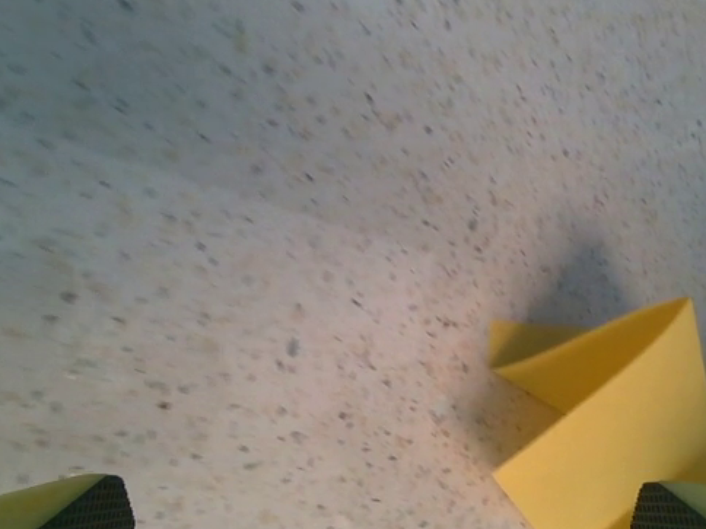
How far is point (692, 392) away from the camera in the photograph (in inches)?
8.50

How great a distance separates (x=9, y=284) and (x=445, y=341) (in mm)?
138

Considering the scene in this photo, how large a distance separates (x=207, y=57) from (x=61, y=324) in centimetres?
8.4

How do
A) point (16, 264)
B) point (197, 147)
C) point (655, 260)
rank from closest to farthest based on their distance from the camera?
1. point (16, 264)
2. point (197, 147)
3. point (655, 260)

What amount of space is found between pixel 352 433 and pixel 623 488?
0.123 m

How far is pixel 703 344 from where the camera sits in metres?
0.298

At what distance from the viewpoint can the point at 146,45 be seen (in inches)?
6.26

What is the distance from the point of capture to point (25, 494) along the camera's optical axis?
0.081 metres

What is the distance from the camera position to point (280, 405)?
17.5 centimetres

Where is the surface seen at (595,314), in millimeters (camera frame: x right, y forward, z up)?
(110, 252, -22)

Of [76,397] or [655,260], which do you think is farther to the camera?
[655,260]

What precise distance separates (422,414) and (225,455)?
0.073m

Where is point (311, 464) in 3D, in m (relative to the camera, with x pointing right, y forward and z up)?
(-0.013, 0.179, -0.064)

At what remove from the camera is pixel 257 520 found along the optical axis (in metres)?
0.169

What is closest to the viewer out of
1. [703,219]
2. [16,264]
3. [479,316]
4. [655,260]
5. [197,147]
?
[16,264]

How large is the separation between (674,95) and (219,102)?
0.779 ft

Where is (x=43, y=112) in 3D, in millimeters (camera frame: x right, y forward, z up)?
(-77, 146, 38)

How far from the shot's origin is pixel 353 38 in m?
0.192

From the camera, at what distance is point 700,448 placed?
0.236 meters

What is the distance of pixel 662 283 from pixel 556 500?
5.20 inches

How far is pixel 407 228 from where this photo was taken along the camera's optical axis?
0.201 m

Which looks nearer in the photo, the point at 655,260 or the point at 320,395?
the point at 320,395

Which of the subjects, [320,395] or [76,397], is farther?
[320,395]
